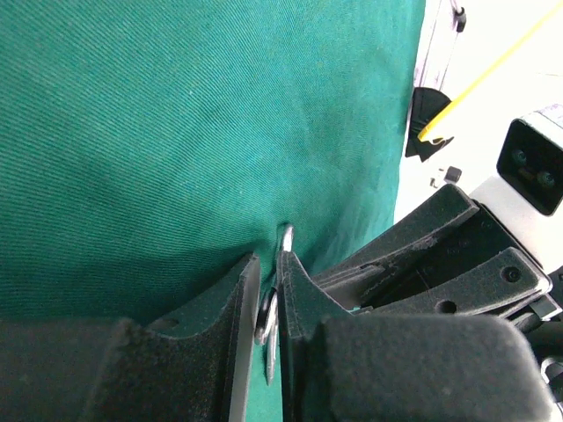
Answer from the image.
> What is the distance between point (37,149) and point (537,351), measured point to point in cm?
22.5 centimeters
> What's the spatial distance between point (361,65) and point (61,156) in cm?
15.8 centimeters
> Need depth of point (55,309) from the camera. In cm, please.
7.8 centimeters
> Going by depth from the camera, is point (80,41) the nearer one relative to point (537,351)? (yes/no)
yes
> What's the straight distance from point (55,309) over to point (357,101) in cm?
17.3 centimeters
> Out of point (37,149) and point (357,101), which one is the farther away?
point (357,101)
